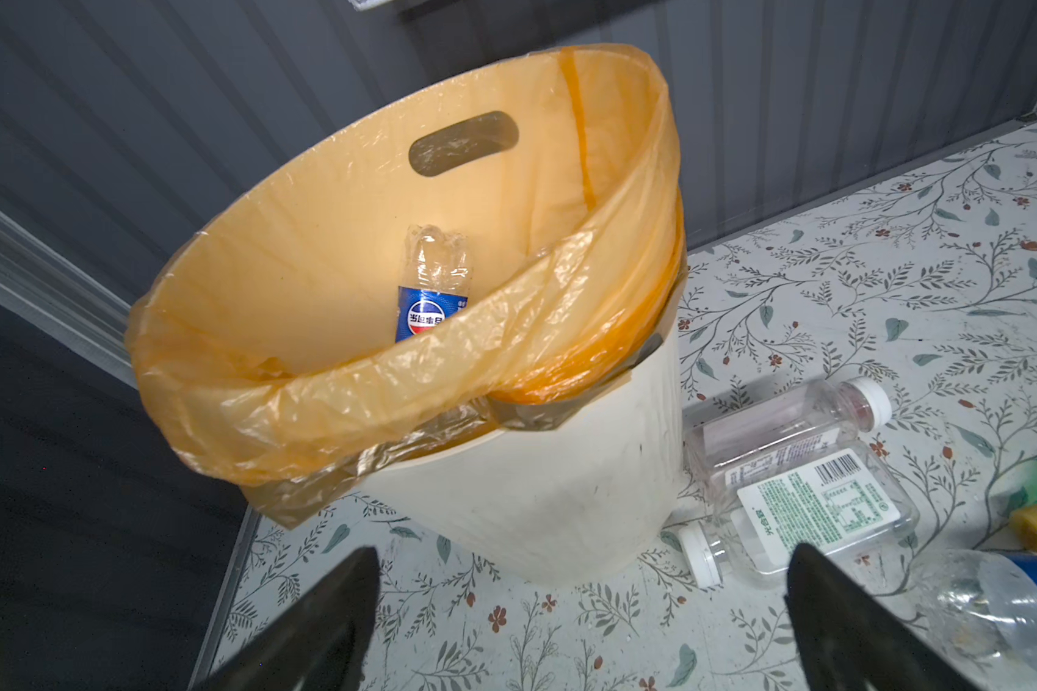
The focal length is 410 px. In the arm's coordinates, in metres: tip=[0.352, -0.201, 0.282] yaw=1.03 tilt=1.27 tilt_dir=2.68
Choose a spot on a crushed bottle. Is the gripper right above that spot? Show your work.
Crushed bottle: pixel (433, 284)
Going straight down, the gripper lands: below the image
Gap right in the image ≈ -0.131 m
Gap up in the image ≈ 0.215 m
Image right, in the arm's axes = (cos(yaw), sin(yaw)) = (cos(1.03), sin(1.03)) = (0.515, 0.857)
Image up, in the arm's axes = (-sin(yaw), cos(yaw)) = (-0.857, 0.515)
Move = gap right · image right + gap up · image up = -0.131 · (0.515, 0.857) + 0.215 · (-0.857, 0.515) = (-0.252, -0.002) m
Target = tip + move = (0.352, -0.201) + (-0.252, -0.002) = (0.100, -0.203) m
Length of the move = √((-0.252)² + (-0.002)²) = 0.252 m
Lined up (within 0.02 m)? 0.252 ≥ 0.02, so no
